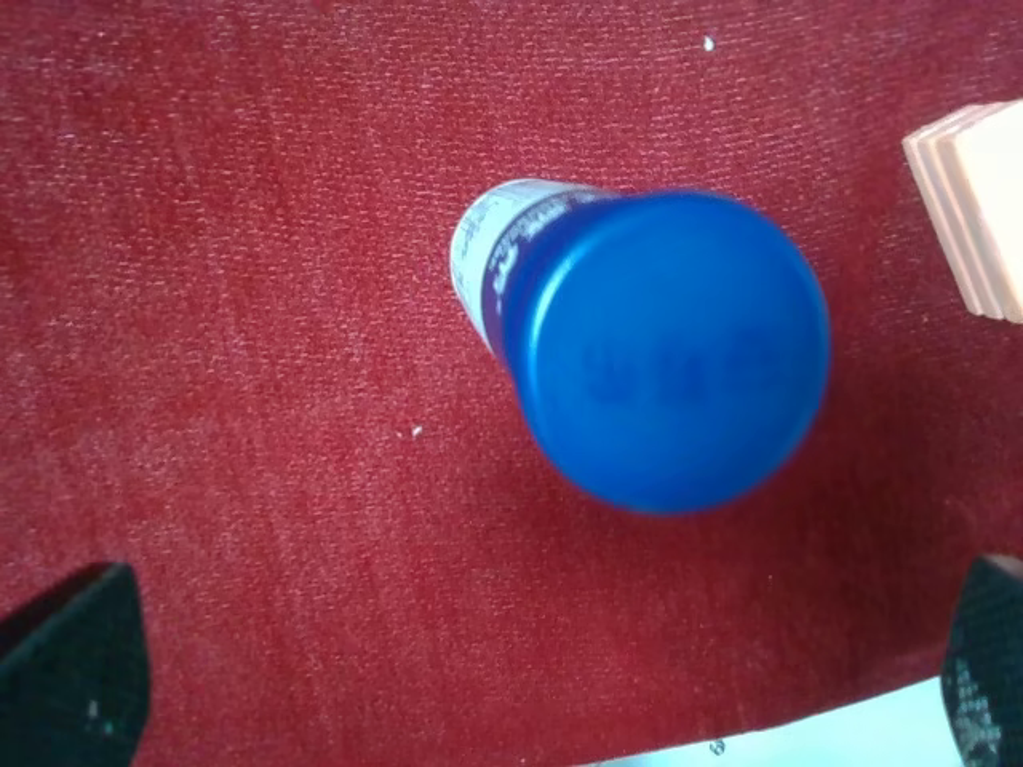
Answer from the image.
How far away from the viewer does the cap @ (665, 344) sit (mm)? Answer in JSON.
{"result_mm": 148}

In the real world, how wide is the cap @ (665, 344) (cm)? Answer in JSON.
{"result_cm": 4.9}

